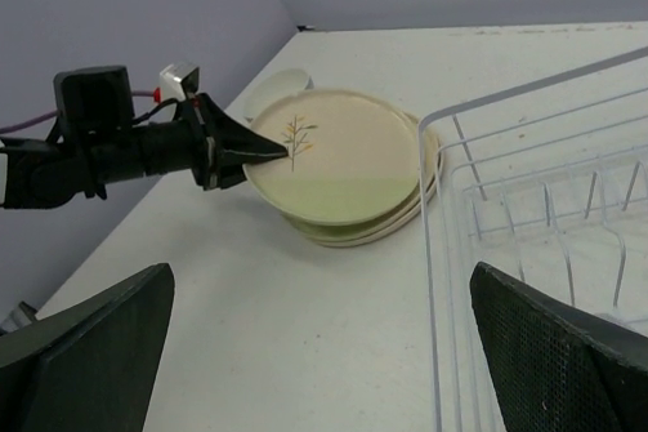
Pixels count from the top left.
Query: In a list sorted by decreasing x-coordinate, would an object exactly at the image centre come after or before the dish rack at [584, 182]?
Result: after
Query: Sliding the camera sideways to centre the dish rack at [584, 182], which way should it move, left or right?
Result: right
